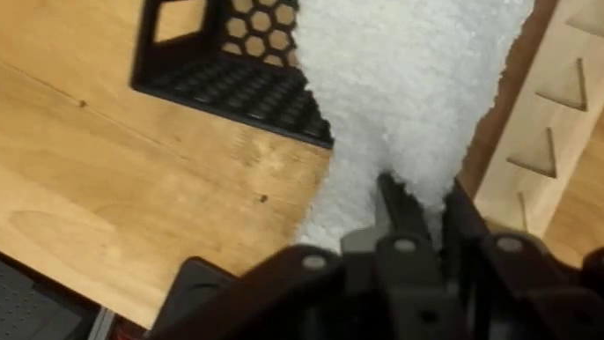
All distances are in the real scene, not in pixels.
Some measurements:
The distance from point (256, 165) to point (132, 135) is 3.8 inches.
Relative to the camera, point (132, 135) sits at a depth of 19.1 inches.
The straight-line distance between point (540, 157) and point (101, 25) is 12.7 inches.
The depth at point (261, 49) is 17.3 inches.
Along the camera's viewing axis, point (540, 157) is 17.2 inches out.
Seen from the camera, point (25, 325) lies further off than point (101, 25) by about 32.0 inches.
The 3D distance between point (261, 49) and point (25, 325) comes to 41.4 inches.
